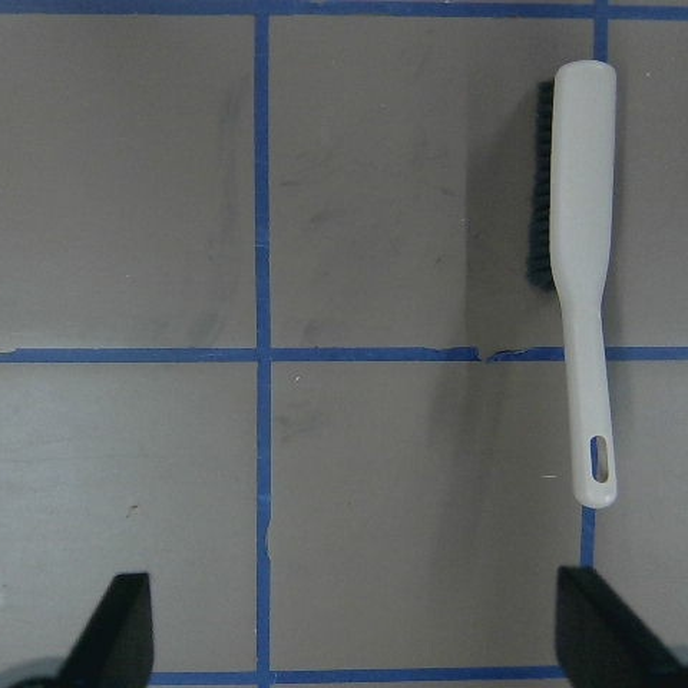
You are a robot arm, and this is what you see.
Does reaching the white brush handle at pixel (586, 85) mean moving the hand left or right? Right, no doubt.
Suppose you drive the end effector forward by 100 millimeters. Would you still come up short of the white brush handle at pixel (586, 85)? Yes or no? yes
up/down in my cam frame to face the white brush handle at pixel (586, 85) That's a move up.
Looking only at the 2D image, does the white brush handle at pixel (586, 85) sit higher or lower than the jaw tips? The white brush handle at pixel (586, 85) is higher in the 2D image.
